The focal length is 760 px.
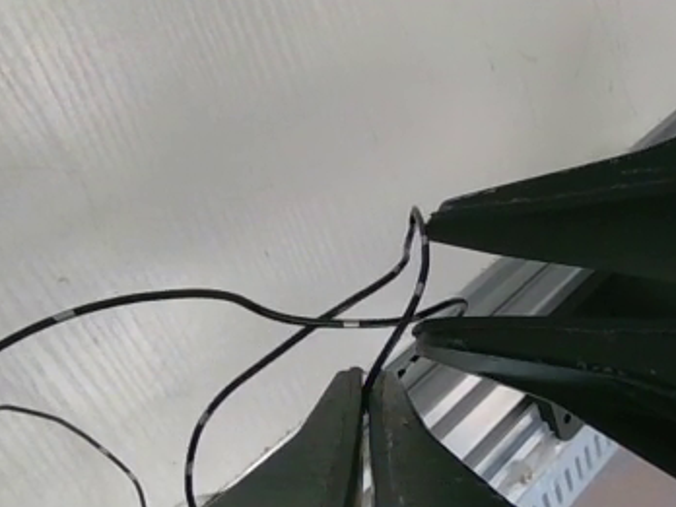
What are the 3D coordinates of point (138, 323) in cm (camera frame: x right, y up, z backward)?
(-6.9, -2.5, -26.9)

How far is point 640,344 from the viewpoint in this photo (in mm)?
115

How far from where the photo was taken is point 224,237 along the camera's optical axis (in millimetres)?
287

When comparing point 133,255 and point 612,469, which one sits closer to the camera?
point 133,255

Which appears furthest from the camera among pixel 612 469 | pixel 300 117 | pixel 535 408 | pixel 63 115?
pixel 612 469

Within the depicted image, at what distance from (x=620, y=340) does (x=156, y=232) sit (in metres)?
0.19

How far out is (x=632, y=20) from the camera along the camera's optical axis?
439 millimetres

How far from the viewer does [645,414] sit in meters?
0.12

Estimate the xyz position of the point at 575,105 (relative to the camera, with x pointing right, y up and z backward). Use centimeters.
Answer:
(13.0, 8.0, -41.3)

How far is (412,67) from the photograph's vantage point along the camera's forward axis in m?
0.34

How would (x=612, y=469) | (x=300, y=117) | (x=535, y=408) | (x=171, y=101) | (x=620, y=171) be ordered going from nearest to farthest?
1. (x=620, y=171)
2. (x=171, y=101)
3. (x=300, y=117)
4. (x=535, y=408)
5. (x=612, y=469)

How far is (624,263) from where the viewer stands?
0.451 ft

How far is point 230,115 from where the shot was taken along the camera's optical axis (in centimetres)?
28.4

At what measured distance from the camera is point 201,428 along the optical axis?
0.938ft

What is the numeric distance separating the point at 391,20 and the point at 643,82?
205mm

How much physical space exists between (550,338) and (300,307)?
0.633 ft

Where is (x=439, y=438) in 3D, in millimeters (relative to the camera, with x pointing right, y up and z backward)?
(50, -91, -370)

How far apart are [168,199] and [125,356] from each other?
0.06m

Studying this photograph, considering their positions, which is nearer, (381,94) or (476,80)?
(381,94)

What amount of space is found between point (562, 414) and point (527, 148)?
0.490ft

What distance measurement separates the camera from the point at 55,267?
0.818 ft

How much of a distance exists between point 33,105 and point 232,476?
154 millimetres

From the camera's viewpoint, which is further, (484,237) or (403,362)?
(403,362)
